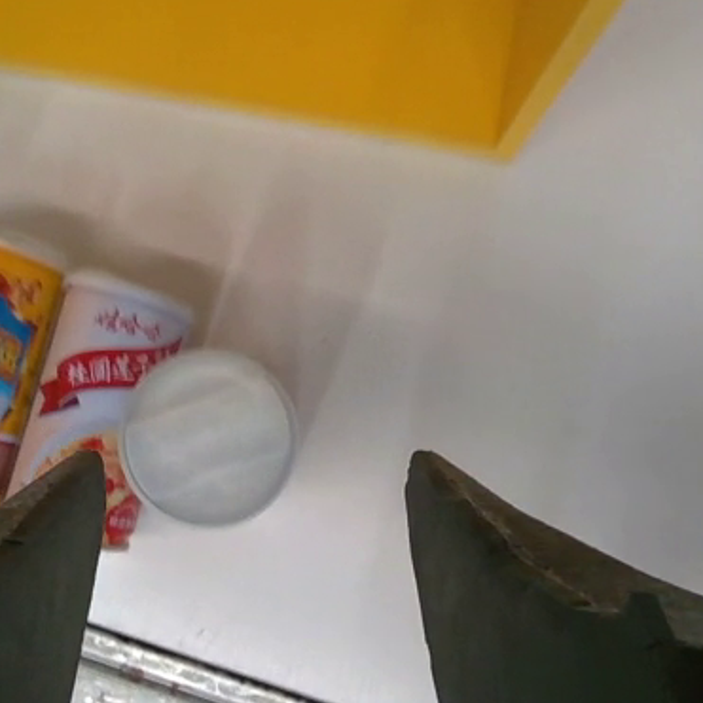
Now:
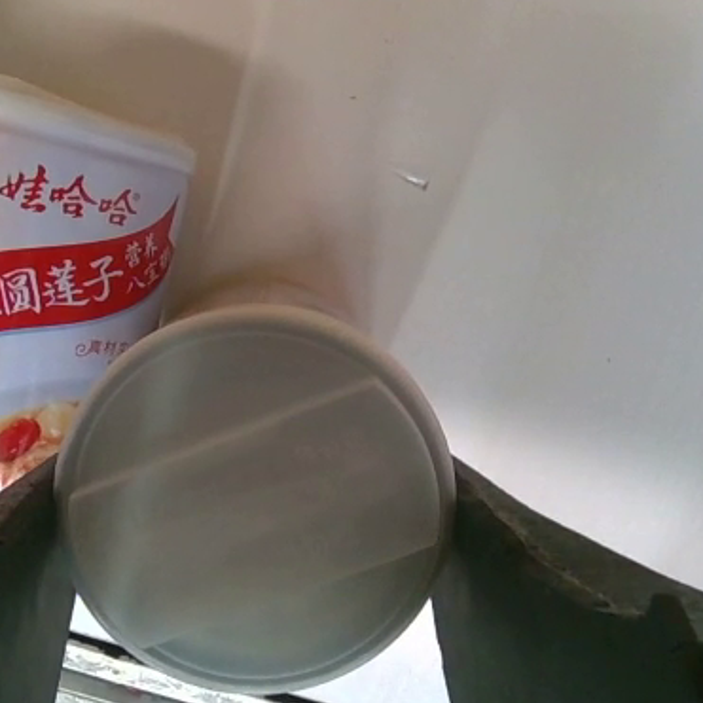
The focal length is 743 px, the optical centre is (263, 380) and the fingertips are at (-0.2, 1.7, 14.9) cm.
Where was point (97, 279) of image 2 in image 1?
[139, 367]
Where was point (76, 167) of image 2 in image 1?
[133, 310]
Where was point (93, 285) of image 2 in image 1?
[137, 370]
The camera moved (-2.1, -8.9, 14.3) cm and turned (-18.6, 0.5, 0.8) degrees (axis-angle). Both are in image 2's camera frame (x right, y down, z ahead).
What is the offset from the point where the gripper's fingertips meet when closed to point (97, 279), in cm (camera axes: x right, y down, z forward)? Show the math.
Same point in image 1: (139, 367)
Lens distortion: small
With the camera's turn undone = (139, 367) rotated by (18.6, -0.5, -0.8) degrees = (123, 117)
Parallax in y = 117 - 279 = -162 px
Pixels from centre = 117 - 380 = -263 px
Depth = (focal length * move down - pixels from centre * move ahead) / parallax = (743 * (-8.9) - (-263) * 14.3) / (-162) = (-6612.7 - (-3760.9)) / (-162) = -2851.8 / (-162) = 17.6 cm
Right of the camera = (x - centre x) * depth / focal length = (97 - 263) * 17.6 / 743 = -3.9 cm
Down from the camera = (y - centre y) * depth / focal length = (279 - 380) * 17.6 / 743 = -2.4 cm
From the fingertips = (right, down, depth) - fingertips = (-3.9, -2.4, 17.6) - (-0.2, 1.7, 14.9) = (-3.7, -4.1, 2.7) cm
Between the fingers? no
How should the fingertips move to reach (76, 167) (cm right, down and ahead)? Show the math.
Same point in image 1: (133, 310)
Lens distortion: small
With the camera's turn undone = (133, 310) rotated by (18.6, -0.5, -0.8) degrees = (111, 51)
Parallax in y = 51 - 167 = -116 px
Pixels from centre = 51 - 380 = -329 px
Depth = (focal length * move down - pixels from centre * move ahead) / parallax = (743 * (-8.9) - (-329) * 14.3) / (-116) = (-6612.7 - (-4704.7)) / (-116) = -1908 / (-116) = 16.4 cm
Right of the camera = (x - centre x) * depth / focal length = (76 - 263) * 16.4 / 743 = -4.1 cm
Down from the camera = (y - centre y) * depth / focal length = (167 - 380) * 16.4 / 743 = -4.7 cm
From the fingertips = (right, down, depth) - fingertips = (-4.1, -4.7, 16.4) - (-0.2, 1.7, 14.9) = (-3.9, -6.4, 1.5) cm
Between the fingers? no
